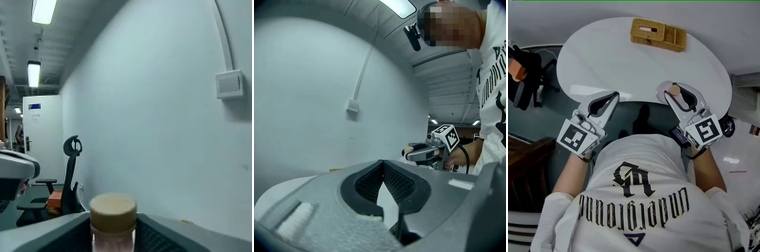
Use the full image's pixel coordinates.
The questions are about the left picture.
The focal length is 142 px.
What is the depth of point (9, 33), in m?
1.489
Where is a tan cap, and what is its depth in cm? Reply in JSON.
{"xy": [115, 210], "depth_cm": 9.1}
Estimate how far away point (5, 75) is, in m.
2.443
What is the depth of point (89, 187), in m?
1.706
